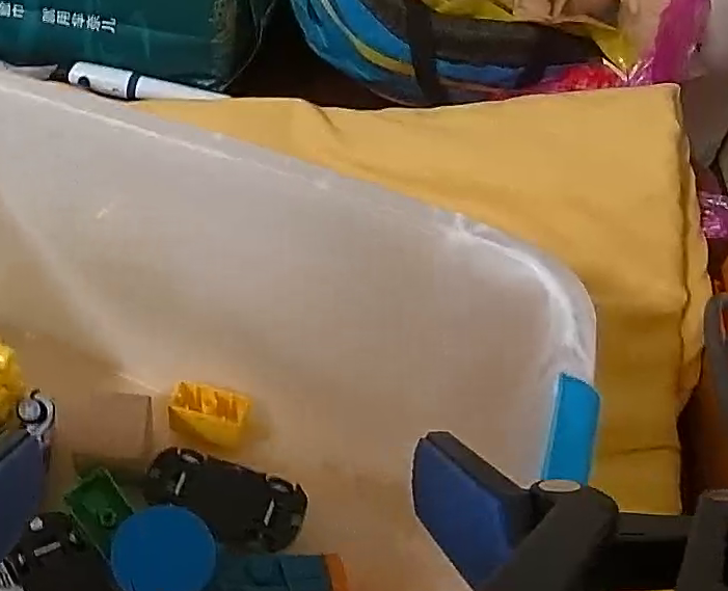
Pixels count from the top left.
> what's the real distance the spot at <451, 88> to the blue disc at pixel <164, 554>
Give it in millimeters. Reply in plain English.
As the crow flies, the spot at <451, 88> to the blue disc at pixel <164, 554> is 339 mm.
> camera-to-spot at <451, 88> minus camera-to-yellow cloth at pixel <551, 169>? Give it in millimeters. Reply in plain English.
The depth gap between the yellow cloth at pixel <551, 169> and the farther spot at <451, 88> is 98 mm.
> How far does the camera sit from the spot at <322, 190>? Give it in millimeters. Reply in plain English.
Seen from the camera, the spot at <322, 190> lies at a depth of 240 mm.
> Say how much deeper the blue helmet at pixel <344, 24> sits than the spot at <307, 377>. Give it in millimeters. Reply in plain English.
Subtracting the depth of the spot at <307, 377> from that of the blue helmet at pixel <344, 24> gives 172 mm.
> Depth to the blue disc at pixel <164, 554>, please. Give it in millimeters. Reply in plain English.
The blue disc at pixel <164, 554> sits 251 mm from the camera.
